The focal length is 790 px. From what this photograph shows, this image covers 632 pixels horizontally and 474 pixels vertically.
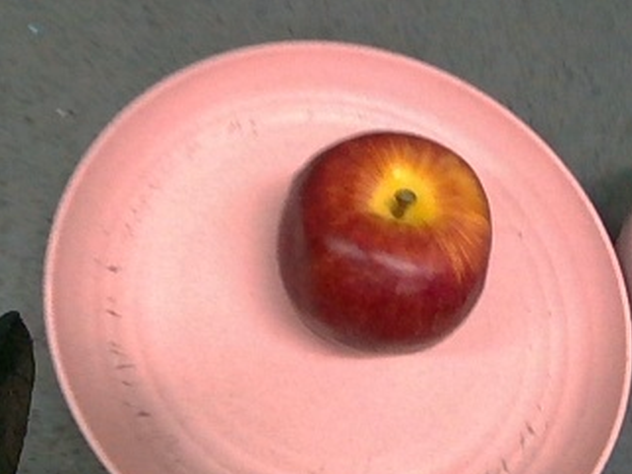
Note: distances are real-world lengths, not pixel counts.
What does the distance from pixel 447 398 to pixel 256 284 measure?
0.088m

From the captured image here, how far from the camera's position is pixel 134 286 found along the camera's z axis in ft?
1.010

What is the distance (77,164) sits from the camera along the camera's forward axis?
1.112 feet

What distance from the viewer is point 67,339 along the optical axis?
277 millimetres

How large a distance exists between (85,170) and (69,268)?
3.9 cm

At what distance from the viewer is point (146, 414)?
285 millimetres

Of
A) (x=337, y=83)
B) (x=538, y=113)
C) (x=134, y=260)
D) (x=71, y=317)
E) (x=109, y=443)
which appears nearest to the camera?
(x=109, y=443)

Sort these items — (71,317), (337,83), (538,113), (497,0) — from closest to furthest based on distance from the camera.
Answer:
(71,317), (337,83), (538,113), (497,0)

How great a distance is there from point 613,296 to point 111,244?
0.668 feet

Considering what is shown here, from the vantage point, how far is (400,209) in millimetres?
264

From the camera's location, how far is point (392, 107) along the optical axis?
1.194 feet

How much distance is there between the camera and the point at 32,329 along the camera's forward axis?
30.0 centimetres

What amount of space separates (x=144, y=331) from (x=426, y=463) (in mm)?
117

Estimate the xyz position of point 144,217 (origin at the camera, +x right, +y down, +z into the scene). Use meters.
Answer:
(-0.071, -0.008, 0.320)

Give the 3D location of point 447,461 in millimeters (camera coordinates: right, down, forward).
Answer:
(49, 84, 302)

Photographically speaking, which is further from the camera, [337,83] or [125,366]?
[337,83]

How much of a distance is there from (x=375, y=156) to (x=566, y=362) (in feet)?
0.403

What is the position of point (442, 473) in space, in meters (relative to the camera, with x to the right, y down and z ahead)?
(0.047, 0.088, 0.300)

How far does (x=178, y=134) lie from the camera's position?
0.335 meters

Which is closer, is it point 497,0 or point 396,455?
point 396,455

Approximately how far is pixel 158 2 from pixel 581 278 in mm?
243

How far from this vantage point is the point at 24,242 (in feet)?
1.039
